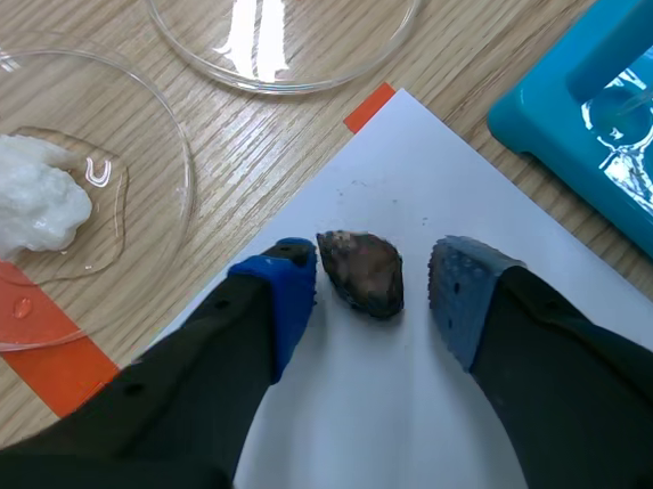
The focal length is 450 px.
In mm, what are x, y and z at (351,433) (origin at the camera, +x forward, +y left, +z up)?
(119, -7, -51)

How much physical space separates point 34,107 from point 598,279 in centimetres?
17.7

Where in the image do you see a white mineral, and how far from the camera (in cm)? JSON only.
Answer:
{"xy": [30, 197], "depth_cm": 11.7}

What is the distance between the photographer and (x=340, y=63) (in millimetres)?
143

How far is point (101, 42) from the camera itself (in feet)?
0.472

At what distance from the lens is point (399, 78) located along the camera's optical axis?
0.142 meters

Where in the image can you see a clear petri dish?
(179, 170)

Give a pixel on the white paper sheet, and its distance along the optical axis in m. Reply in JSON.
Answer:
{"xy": [422, 425], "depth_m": 0.119}

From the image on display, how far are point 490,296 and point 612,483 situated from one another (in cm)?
4.5

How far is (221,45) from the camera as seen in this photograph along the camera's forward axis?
0.144 metres

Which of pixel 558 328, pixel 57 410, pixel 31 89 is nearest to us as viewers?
pixel 558 328

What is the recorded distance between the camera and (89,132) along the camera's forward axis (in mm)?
137

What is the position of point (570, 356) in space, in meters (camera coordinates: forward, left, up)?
(0.084, -0.047, -0.021)

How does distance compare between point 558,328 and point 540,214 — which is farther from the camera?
point 540,214

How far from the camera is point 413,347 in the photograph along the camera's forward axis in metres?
0.124

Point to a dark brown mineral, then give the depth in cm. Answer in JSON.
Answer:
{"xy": [362, 278], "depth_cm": 12.3}

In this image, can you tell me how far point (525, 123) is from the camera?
126 millimetres

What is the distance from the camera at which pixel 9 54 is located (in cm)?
14.3

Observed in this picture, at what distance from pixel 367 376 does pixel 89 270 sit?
8.4cm

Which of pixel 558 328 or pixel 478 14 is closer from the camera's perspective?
pixel 558 328

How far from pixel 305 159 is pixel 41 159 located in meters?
0.072
